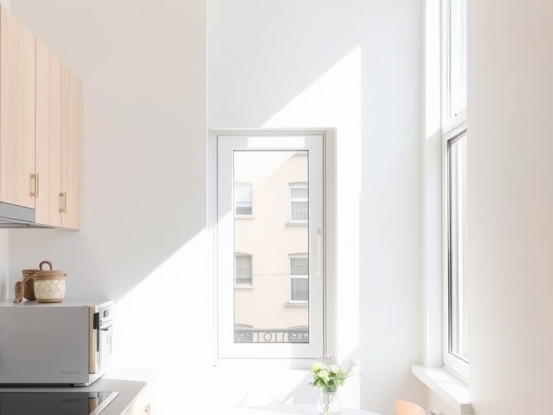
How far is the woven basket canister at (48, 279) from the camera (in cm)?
326.4
